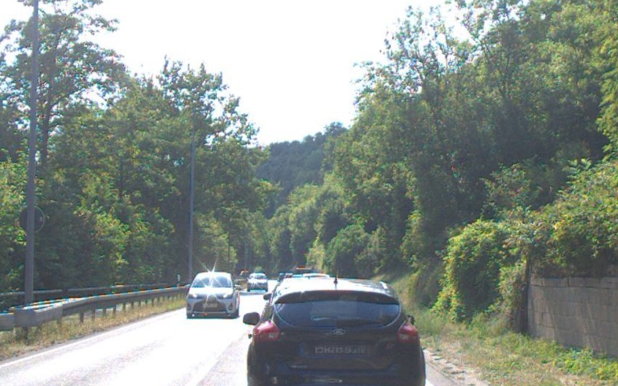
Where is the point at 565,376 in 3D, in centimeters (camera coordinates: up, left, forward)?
(-253, -374, 1697)

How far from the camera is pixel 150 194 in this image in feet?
251

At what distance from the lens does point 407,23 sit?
169 feet

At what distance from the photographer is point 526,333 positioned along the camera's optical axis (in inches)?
1027

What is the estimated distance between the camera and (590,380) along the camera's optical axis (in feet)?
55.9

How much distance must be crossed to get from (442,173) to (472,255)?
19416mm

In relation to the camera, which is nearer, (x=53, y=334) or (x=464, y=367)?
(x=464, y=367)

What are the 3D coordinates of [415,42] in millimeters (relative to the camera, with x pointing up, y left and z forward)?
(6178, -4625, 51506)

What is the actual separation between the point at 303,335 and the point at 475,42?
40855 mm

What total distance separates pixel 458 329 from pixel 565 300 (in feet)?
19.7

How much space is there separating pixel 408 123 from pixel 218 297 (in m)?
12.3

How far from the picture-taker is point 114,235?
56057mm

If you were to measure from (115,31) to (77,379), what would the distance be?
41.5m

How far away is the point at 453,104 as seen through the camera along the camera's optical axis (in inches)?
1963

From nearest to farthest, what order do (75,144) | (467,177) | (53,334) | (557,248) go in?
(557,248) < (53,334) < (467,177) < (75,144)

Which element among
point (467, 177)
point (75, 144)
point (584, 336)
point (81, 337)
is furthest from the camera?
point (75, 144)

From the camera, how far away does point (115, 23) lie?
5682 centimetres

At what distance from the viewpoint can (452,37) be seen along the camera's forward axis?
50906 mm

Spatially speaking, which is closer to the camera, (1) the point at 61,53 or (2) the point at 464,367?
(2) the point at 464,367

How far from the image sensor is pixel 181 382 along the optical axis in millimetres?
16734

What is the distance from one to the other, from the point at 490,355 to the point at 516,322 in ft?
19.1

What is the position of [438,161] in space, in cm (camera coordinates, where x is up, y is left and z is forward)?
(124, -540, 4934)
